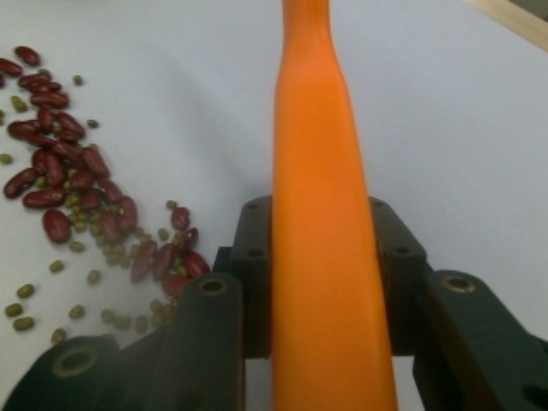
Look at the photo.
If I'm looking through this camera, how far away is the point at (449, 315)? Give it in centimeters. The depth is 6.0 cm.
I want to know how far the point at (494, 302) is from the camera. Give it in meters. 0.064 m, roughly.
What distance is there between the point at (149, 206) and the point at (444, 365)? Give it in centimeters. Looks like 12.7 cm.
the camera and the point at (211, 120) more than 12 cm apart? Yes
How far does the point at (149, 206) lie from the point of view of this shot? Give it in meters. Roughly 0.156 m.
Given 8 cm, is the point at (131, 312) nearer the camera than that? No
